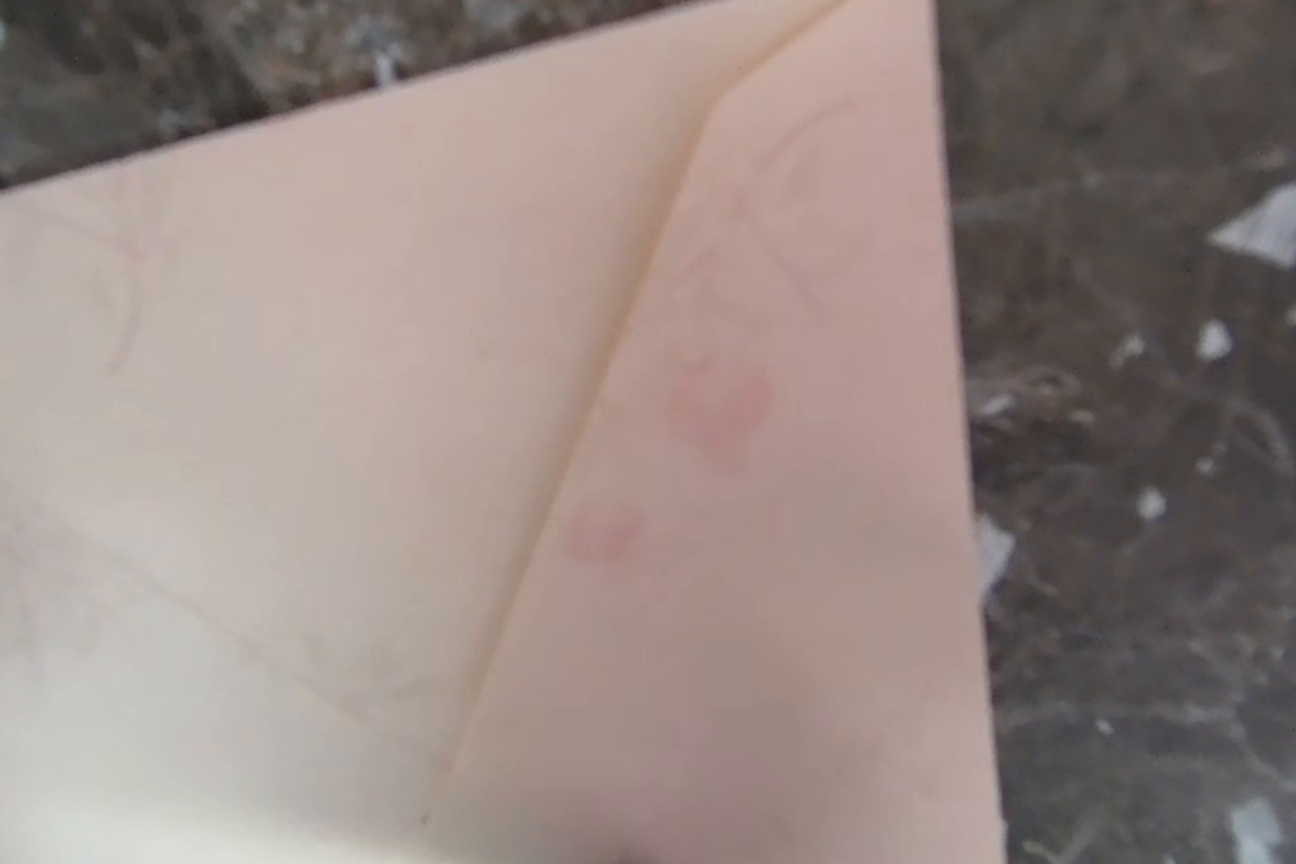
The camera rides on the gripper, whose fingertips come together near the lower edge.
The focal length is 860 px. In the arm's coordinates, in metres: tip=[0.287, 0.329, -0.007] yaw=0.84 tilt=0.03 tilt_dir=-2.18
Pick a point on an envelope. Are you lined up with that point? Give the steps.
Envelope: pixel (354, 499)
Where the gripper would land: (614, 862)
Offset right in the image ≈ -0.024 m
Offset up in the image ≈ 0.043 m
Image right, in the arm's axes = (cos(yaw), sin(yaw)) = (cos(0.84), sin(0.84)) = (0.667, 0.745)
Image up, in the arm's axes = (-sin(yaw), cos(yaw)) = (-0.745, 0.667)
Move = offset right × image right + offset up × image up = -0.024 × (0.667, 0.745) + 0.043 × (-0.745, 0.667) = (-0.048, 0.011) m
New position = tip + move = (0.287, 0.329) + (-0.048, 0.011) = (0.239, 0.340) m
Length of the move = √((-0.048)² + 0.011²) = 0.049 m
Lined up (within 0.02 m)? 0.049 ≥ 0.02, so no
